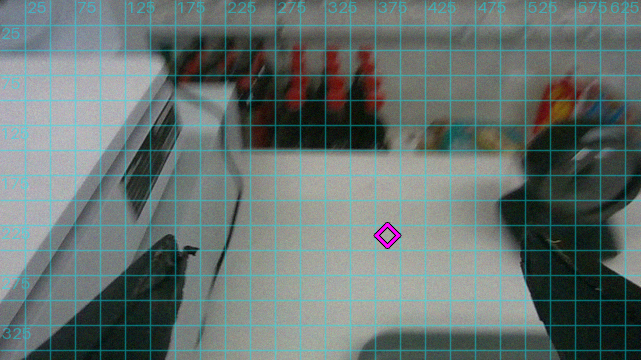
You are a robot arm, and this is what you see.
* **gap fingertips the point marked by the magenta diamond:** 14 inches.
